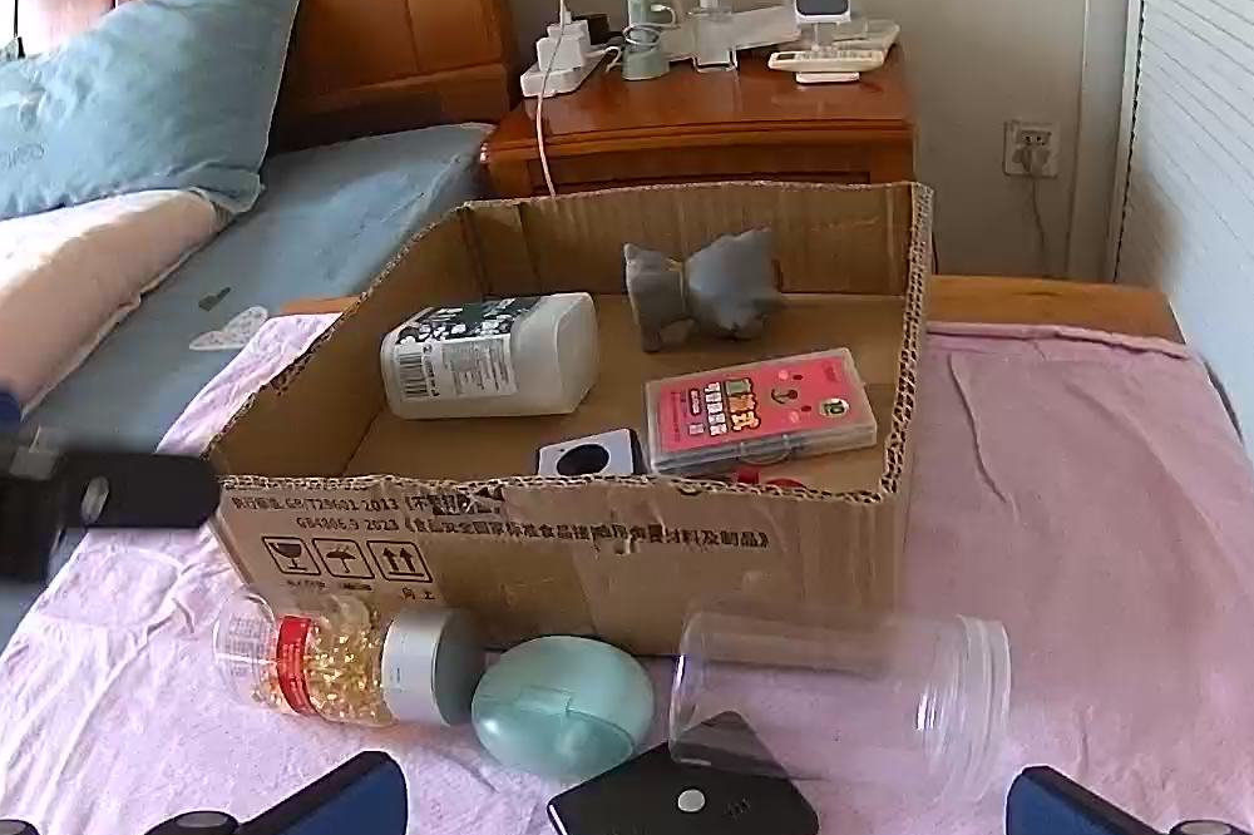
Of the pair the cardboard box and the white bottle at (507, 355), the one farther out is the white bottle.
The estimate for the length of the white bottle at (507, 355) is 96 mm.
Of the wooden nightstand at (689, 123) and the pink cloth at (1086, 490), the camera is farther from the wooden nightstand.
